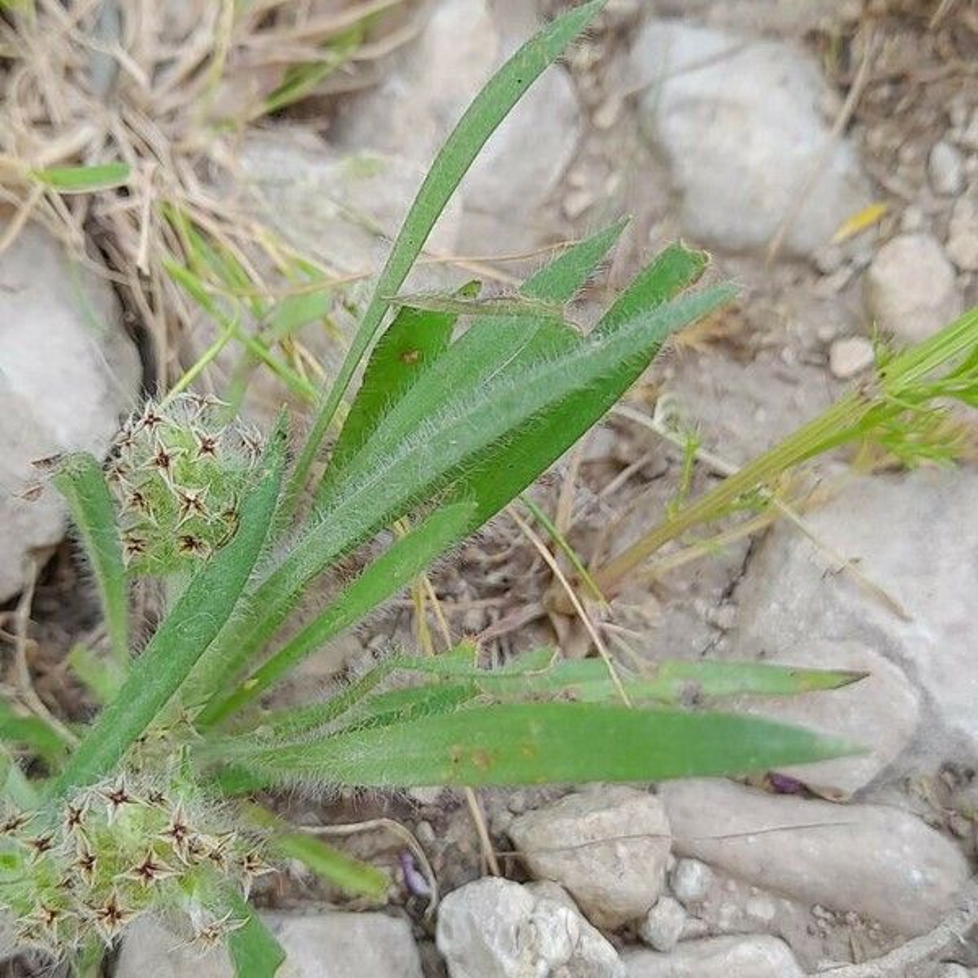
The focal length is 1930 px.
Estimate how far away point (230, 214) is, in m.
0.290
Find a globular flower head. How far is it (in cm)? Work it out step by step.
Position in the image: (180, 483)
Opposite edges: (152, 572), (206, 398)
Span in the image = sqrt((206 - 152)^2 + (572 - 398)^2) = 182 px
Physical span: about 2.0 cm
Depth = focal length * physical span / span in the image = 1930 * 2.0 / 182 = 21.2 cm
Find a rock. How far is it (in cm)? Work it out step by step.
Position in the image: (820, 850)
Opposite edges: (664, 804), (957, 889)
Span in the image = sqrt((957 - 664)^2 + (889 - 804)^2) = 305 px
Physical span: about 3.8 cm
Depth = focal length * physical span / span in the image = 1930 * 3.8 / 305 = 24.0 cm
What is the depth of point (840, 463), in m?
0.272
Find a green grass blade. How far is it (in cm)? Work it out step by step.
Position in the image: (538, 747)
Opposite edges: (215, 752), (851, 747)
Span in the image = sqrt((851 - 215)^2 + (752 - 747)^2) = 636 px
Physical span: about 6.5 cm
Depth = focal length * physical span / span in the image = 1930 * 6.5 / 636 = 19.7 cm
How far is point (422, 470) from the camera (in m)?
0.215
